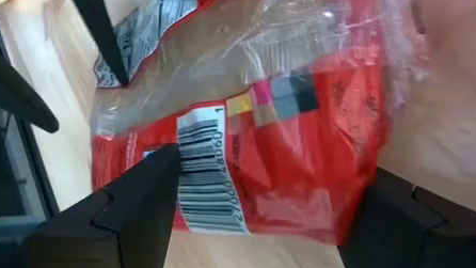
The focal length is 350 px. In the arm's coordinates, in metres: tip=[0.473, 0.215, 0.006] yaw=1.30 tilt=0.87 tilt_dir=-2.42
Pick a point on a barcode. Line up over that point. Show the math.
Barcode: pixel (201, 143)
Going straight down, the gripper lands at: (254, 163)
Gap right in the picture ≈ -0.006 m
Gap up in the picture ≈ 0.007 m
Picture right, in the arm's axes = (cos(yaw), sin(yaw)) = (cos(1.30), sin(1.30)) = (0.267, 0.964)
Picture up, in the arm's axes = (-sin(yaw), cos(yaw)) = (-0.964, 0.267)
Move = gap right · picture right + gap up · picture up = -0.006 · (0.267, 0.964) + 0.007 · (-0.964, 0.267) = (-0.008, -0.004) m
Goal = tip + move = (0.473, 0.215) + (-0.008, -0.004) = (0.465, 0.211) m
Length of the move = √((-0.008)² + (-0.004)²) = 0.009 m
Lined up already (within 0.02 m)? 0.009 < 0.02, so yes
